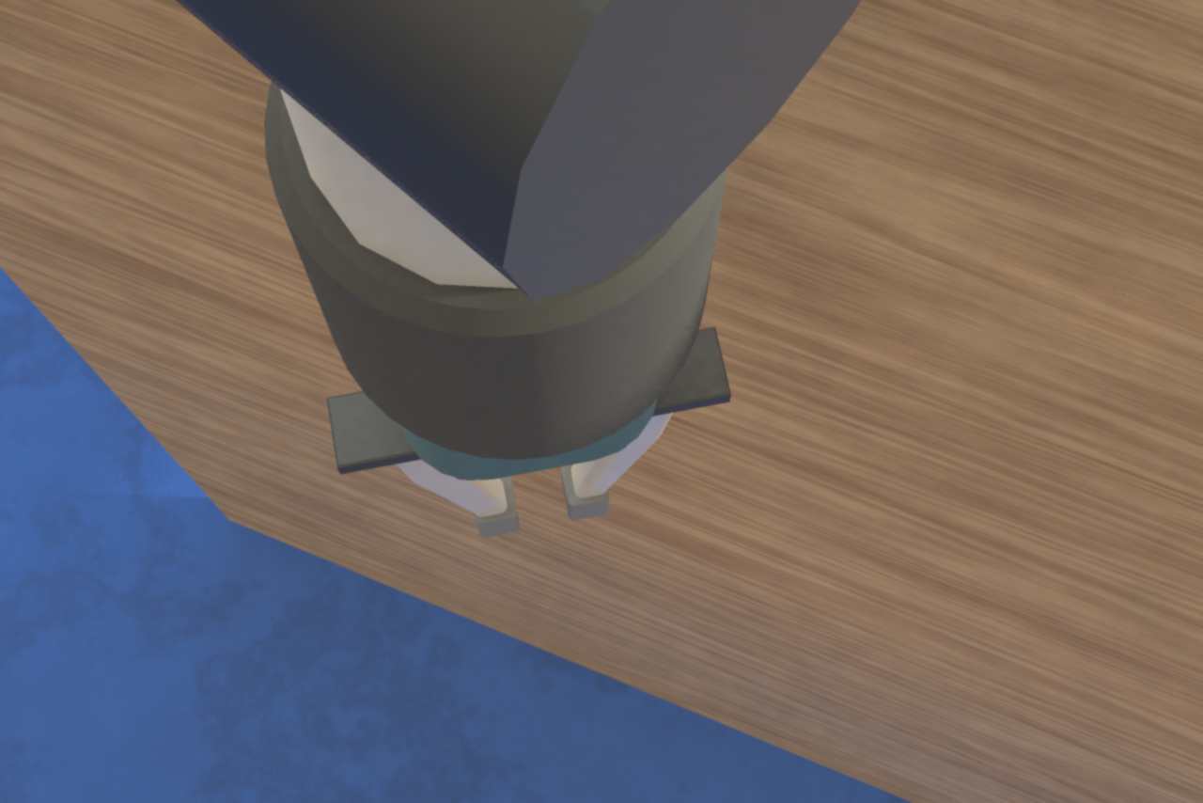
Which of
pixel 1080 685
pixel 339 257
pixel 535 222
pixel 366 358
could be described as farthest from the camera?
pixel 1080 685

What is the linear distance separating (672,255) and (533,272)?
0.072 m

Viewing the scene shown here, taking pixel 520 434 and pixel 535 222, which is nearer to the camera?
pixel 535 222

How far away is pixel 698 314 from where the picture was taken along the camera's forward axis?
29.4 centimetres

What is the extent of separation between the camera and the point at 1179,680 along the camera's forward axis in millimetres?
735

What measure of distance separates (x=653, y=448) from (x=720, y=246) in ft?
0.777

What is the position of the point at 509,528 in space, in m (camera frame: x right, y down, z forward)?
(-0.024, 0.034, 0.452)

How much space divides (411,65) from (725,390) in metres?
0.225

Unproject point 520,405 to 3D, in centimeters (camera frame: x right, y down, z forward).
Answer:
(-1.3, 0.1, 27.3)

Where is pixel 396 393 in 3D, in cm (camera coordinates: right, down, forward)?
(-3.4, -0.1, 28.3)

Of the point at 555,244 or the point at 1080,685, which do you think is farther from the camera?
the point at 1080,685

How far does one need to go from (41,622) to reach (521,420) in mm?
1249

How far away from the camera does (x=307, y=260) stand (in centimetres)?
25.5

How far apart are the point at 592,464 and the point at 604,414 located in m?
0.135

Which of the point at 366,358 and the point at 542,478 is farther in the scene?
the point at 542,478

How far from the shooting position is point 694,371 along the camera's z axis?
37.6 centimetres

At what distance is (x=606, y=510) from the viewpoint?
45.4cm

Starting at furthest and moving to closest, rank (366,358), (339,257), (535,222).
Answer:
(366,358) > (339,257) > (535,222)

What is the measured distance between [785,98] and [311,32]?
0.229ft

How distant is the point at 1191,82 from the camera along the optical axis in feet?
1.103

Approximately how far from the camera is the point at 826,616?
0.891 metres

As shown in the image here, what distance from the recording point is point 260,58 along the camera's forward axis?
6.86 inches

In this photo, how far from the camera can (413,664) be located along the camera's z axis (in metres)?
1.417
